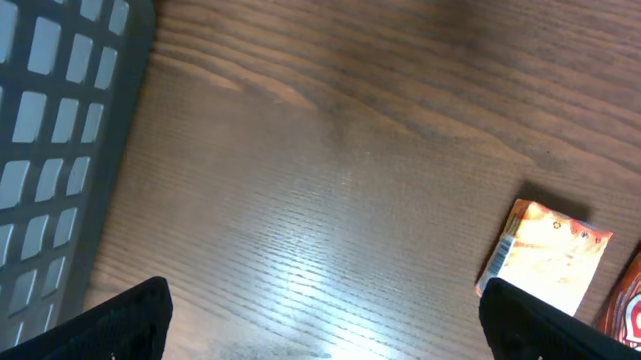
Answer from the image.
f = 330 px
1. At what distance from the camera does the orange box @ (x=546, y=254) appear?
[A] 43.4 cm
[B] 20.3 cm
[B]
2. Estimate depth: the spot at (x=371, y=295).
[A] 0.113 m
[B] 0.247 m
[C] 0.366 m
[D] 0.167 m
[B]
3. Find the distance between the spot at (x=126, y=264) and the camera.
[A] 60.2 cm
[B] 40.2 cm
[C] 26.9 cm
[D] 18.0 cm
[C]
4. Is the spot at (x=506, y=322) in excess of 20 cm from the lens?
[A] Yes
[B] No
[B]
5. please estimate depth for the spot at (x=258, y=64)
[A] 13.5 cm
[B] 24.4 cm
[B]
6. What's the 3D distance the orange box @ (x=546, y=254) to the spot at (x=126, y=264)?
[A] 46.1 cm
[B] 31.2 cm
[B]
